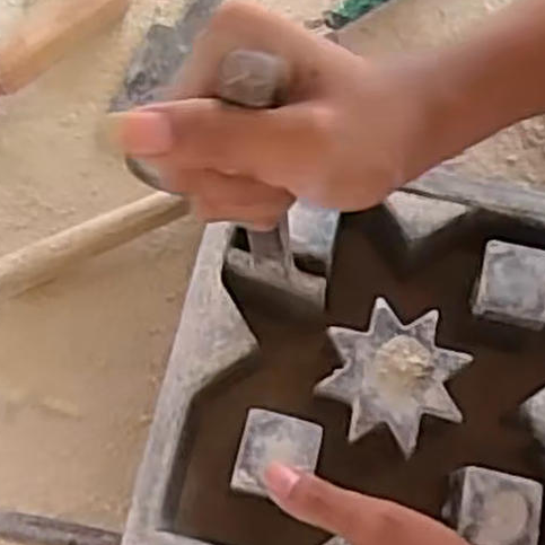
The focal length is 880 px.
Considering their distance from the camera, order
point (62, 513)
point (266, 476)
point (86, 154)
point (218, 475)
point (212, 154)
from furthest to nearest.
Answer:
point (86, 154) → point (62, 513) → point (218, 475) → point (266, 476) → point (212, 154)

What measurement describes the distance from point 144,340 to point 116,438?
0.066 meters

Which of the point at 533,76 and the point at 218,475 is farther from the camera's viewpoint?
the point at 218,475

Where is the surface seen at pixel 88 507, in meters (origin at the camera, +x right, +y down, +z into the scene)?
(-0.116, 0.147, 0.578)

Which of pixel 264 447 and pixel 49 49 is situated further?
pixel 49 49

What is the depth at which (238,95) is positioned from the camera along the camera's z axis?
284 millimetres

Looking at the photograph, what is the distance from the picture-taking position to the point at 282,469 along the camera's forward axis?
443mm

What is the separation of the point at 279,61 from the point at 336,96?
2.3cm

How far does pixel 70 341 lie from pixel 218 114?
1.149ft

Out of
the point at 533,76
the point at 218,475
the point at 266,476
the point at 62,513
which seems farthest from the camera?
the point at 62,513

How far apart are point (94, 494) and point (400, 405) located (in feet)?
0.753

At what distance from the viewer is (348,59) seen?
310mm

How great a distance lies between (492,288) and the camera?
0.470 m

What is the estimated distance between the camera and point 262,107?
286 mm

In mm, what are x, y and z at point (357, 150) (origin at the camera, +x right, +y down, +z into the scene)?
(29, -42, 296)

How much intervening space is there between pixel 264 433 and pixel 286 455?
0.015 metres

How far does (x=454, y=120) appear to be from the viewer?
32.8cm

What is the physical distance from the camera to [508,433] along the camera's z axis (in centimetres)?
52.1

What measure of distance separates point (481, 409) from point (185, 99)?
0.317 metres

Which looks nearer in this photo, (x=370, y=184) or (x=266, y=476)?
(x=370, y=184)

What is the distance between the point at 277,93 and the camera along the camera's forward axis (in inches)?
11.23

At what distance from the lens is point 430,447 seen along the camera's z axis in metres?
0.526

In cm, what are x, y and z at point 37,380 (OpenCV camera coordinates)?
(-15.4, 7.0, 59.4)
